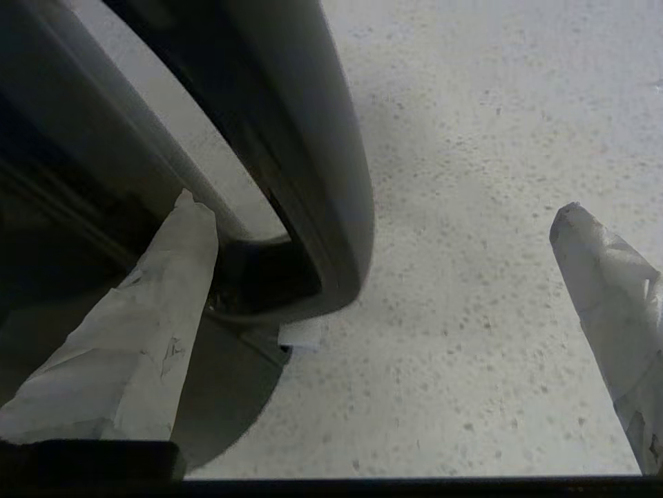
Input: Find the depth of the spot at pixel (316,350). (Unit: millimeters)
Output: 194 mm
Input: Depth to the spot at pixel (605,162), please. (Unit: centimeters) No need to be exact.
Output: 21 cm
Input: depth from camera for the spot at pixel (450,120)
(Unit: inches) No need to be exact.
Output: 9 in
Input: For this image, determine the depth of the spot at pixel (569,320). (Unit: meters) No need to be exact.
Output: 0.18 m
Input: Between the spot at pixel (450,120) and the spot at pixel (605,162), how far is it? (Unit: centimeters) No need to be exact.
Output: 8 cm
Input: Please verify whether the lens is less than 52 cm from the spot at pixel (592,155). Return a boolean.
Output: true
